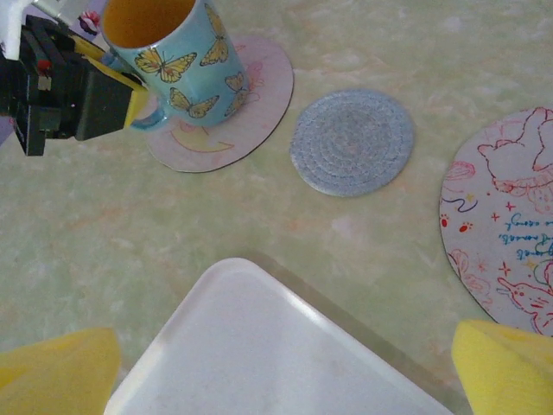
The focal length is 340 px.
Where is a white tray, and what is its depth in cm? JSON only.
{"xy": [244, 347], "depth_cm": 25.6}
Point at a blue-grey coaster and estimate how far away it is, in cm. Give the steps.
Position in the image: (352, 143)
Edges: (292, 143), (412, 143)
Apparent size = 412 − 292 = 120 px
True size ≈ 10.3 cm
Depth = focal length × true size ÷ apparent size = 340 × 10.3 ÷ 120 = 29.2 cm
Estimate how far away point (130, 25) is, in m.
0.285
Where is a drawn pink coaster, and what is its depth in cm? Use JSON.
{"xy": [496, 203], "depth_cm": 24.0}
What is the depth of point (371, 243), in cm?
25.9
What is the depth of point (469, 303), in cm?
22.4
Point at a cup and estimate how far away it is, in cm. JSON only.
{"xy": [174, 42], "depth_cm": 25.3}
